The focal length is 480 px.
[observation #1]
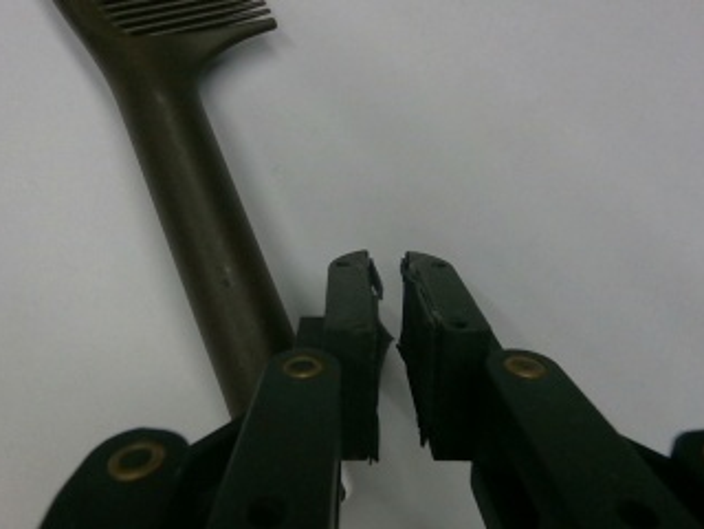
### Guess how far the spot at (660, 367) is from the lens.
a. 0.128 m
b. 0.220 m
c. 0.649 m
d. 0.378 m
a

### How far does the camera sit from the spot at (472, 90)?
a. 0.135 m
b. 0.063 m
a

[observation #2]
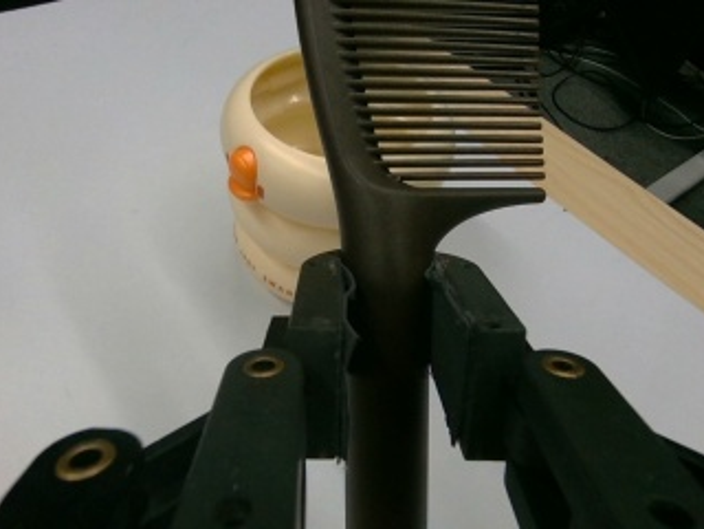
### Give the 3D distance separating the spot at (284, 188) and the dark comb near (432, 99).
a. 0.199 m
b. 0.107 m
b

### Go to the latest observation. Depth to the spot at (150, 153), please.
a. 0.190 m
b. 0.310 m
b

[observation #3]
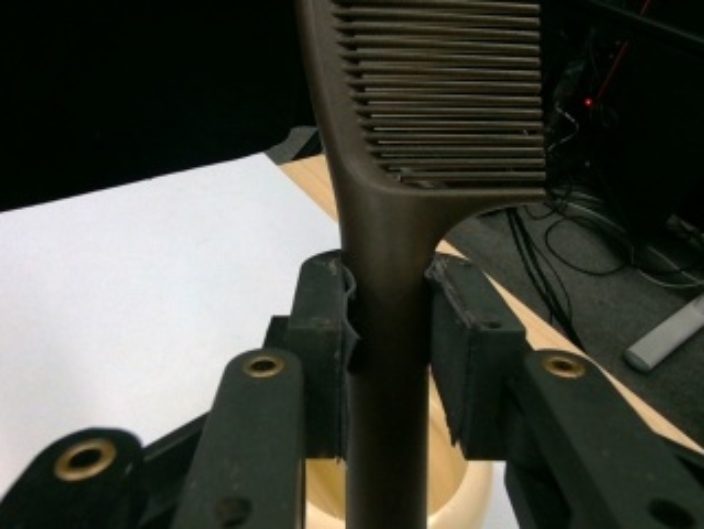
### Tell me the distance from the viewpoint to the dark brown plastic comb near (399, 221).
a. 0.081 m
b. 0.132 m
a

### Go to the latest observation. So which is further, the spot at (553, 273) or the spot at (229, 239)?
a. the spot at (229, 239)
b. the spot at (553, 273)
b

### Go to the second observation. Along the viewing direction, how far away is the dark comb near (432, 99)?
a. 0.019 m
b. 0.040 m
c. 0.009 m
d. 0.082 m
d

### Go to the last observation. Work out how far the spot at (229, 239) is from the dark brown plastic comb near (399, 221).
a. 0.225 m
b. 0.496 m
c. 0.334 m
c

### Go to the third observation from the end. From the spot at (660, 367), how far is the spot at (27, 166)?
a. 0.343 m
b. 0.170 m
b

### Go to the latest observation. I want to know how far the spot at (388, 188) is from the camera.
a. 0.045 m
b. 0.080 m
b

